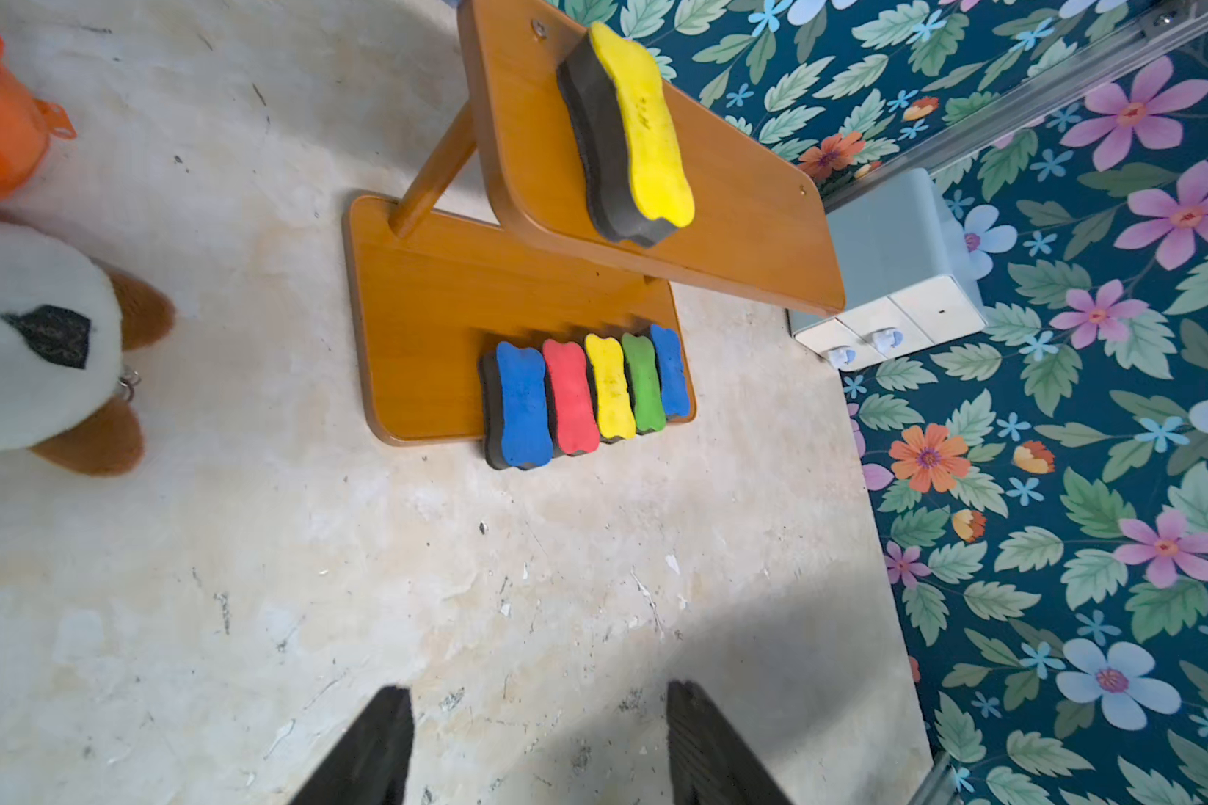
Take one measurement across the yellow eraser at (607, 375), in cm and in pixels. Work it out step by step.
Actual span ~ 6.9 cm
Edge pixels: (601, 338), (619, 439)
Span in pixels = sqrt((619 - 601)**2 + (439 - 338)**2) = 103 px
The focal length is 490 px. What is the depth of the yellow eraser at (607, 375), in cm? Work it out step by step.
Depth = focal length * actual span / span in pixels = 490 * 6.9 / 103 = 32.8 cm
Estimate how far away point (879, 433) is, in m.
0.732
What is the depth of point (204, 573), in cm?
20.5
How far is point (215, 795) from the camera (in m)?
0.191
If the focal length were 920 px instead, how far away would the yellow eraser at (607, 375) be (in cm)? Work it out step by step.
Depth = focal length * actual span / span in pixels = 920 * 6.9 / 103 = 61.6 cm
